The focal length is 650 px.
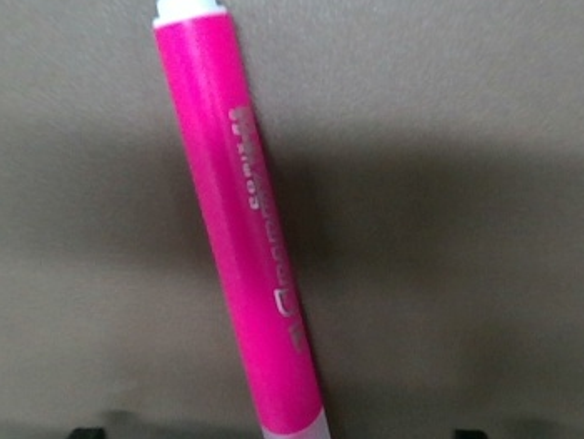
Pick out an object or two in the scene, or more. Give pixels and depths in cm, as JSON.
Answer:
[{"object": "pink marker", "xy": [249, 282], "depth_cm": 14.0}]

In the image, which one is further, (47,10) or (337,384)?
(337,384)

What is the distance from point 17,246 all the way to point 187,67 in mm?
60

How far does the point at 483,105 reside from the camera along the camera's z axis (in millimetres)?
141

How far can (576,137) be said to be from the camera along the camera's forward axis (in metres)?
0.142

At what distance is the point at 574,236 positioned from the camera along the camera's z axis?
0.484 ft

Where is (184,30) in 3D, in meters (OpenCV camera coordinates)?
(-0.021, -0.037, 0.128)

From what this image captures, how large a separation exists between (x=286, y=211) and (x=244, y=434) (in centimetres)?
5.8

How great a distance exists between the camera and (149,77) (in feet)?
0.462

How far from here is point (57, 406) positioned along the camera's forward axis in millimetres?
161

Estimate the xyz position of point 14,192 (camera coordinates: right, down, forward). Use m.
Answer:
(-0.062, -0.006, 0.148)

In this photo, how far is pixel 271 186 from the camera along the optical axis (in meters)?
0.146

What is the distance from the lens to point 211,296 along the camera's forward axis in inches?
6.02

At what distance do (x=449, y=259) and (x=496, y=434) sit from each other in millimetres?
48

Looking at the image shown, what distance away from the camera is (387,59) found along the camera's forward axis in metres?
0.139

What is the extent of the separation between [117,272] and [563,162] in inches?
4.14

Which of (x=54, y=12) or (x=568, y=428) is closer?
(x=54, y=12)
